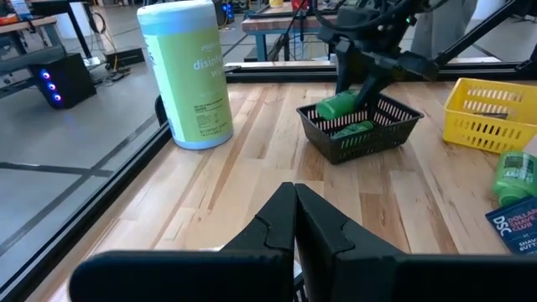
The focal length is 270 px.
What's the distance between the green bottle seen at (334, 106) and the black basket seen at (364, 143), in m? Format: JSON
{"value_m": 0.070}

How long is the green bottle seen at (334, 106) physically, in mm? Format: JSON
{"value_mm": 57}

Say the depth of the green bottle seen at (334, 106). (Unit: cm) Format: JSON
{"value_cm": 40.4}

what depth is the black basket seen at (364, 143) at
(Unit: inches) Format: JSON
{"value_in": 15.2}

